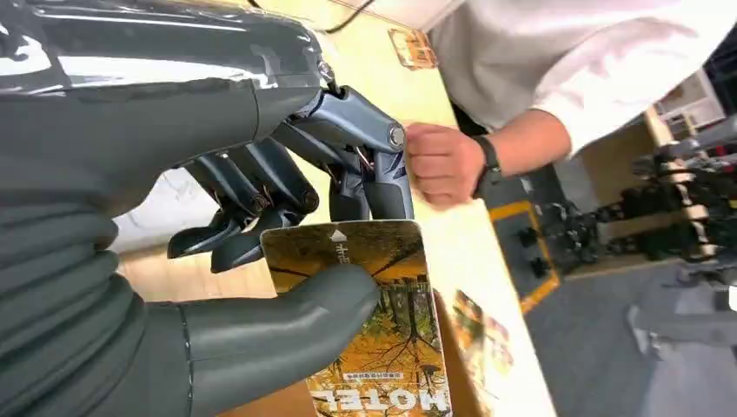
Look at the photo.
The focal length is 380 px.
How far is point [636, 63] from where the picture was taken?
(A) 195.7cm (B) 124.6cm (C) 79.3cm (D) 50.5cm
D
